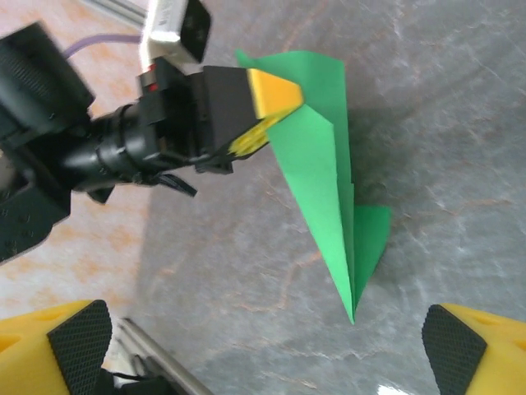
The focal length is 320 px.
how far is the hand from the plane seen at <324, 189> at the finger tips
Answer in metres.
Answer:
0.133 metres from the fingertips.
